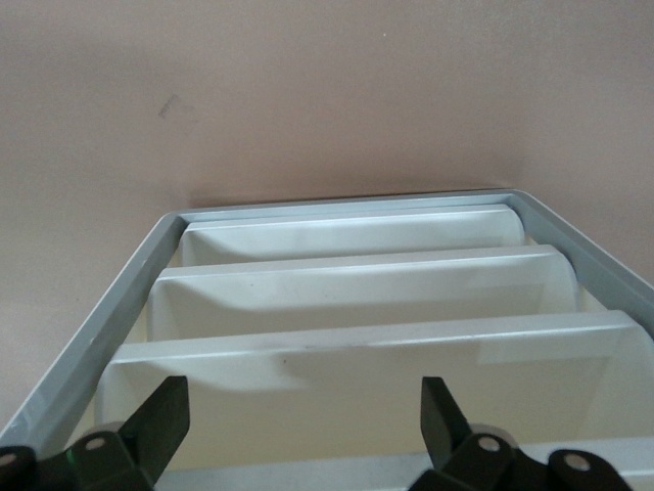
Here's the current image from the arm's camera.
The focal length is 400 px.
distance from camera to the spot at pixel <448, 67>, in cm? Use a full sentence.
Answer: In this image, the depth of the spot at pixel <448, 67> is roughly 27.1 cm.
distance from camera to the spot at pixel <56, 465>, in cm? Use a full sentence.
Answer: In this image, the depth of the spot at pixel <56, 465> is roughly 10.3 cm.
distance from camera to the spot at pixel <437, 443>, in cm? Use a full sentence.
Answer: In this image, the depth of the spot at pixel <437, 443> is roughly 12.6 cm.
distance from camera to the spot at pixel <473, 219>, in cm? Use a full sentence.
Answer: In this image, the depth of the spot at pixel <473, 219> is roughly 30.3 cm.
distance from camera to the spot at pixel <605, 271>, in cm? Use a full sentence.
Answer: In this image, the depth of the spot at pixel <605, 271> is roughly 21.8 cm.
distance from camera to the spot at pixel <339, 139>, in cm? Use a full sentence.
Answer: In this image, the depth of the spot at pixel <339, 139> is roughly 29.4 cm.
